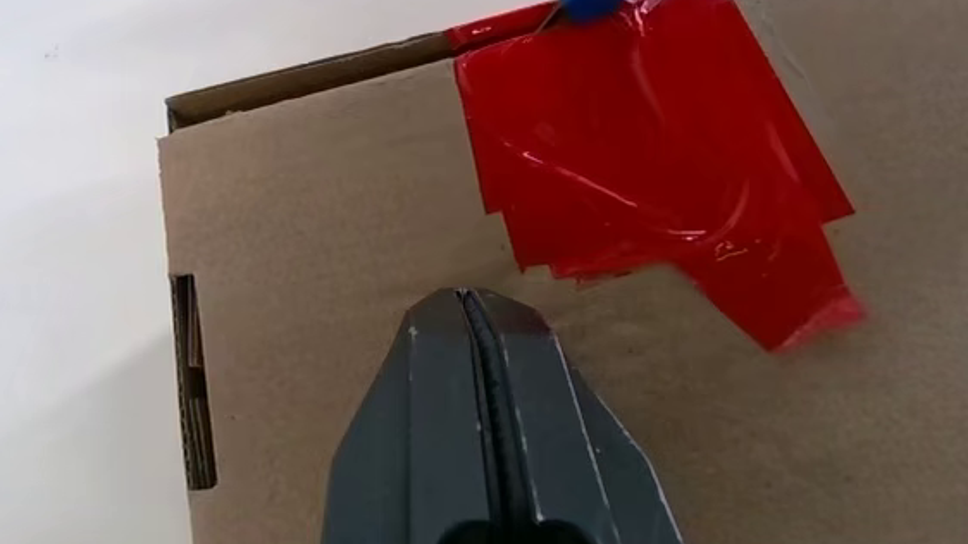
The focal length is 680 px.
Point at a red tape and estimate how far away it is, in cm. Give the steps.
Pixel: (650, 154)
Edges: (514, 249), (803, 125)
Span in the image = sqrt((803 - 514)**2 + (249 - 125)**2) = 314 px
Actual span ~ 4.9 cm
Distance from the camera = focal length * actual span / span in the image = 680 * 4.9 / 314 = 10.6 cm
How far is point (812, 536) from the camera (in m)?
0.086
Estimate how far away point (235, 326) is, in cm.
10.6
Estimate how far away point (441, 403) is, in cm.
6.6
